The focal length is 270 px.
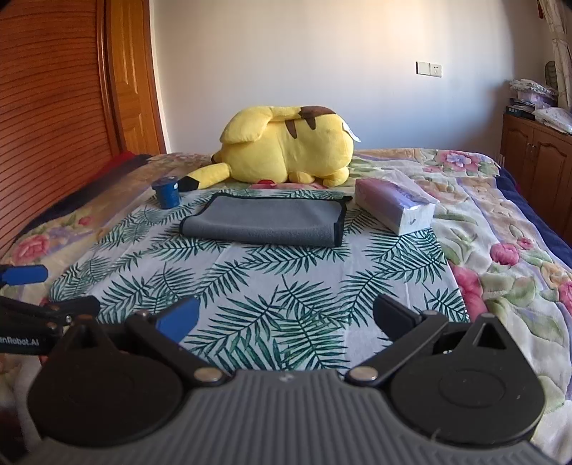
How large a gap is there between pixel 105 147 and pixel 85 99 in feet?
0.727

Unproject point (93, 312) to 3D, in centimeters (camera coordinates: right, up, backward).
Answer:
(-14.2, -5.7, -15.0)

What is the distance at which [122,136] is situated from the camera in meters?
0.868

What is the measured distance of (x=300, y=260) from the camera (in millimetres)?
393

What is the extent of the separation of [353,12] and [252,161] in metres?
1.330

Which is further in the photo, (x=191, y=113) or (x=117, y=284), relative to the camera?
(x=191, y=113)

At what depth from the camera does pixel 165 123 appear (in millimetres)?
1798

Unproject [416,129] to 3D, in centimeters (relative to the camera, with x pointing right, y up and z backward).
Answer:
(82.3, 67.1, -144.9)

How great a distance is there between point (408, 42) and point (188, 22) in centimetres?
149.4

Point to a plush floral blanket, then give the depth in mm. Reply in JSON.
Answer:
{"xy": [501, 250], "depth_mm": 394}

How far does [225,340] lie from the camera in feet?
0.885

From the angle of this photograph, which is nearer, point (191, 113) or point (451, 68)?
point (451, 68)

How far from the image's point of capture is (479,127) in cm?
129.6

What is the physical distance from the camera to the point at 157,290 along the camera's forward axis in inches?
13.61

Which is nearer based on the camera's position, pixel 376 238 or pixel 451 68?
pixel 376 238

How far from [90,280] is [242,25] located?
174.0 centimetres

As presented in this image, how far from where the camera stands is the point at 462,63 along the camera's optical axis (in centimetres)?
112.0

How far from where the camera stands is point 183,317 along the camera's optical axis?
10.7 centimetres
